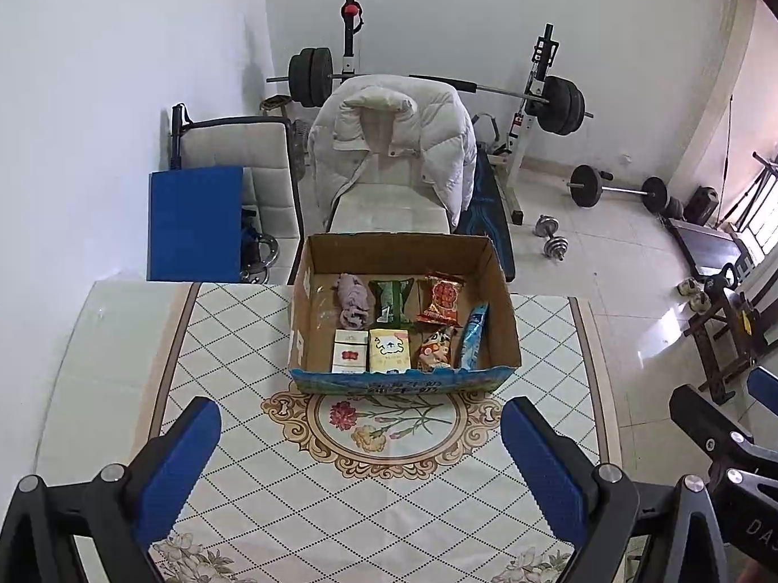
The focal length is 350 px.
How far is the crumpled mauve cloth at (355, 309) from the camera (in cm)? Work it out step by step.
True span ≈ 10.0 cm
Edges: (352, 274), (357, 330)
Span in pixels = √((357 - 352)² + (330 - 274)²) = 56 px
Depth = focal length · true span / span in pixels = 350 · 10.0 / 56 = 62.5 cm
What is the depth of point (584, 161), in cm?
197.0
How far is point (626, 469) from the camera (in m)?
1.01
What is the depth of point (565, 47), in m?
1.35
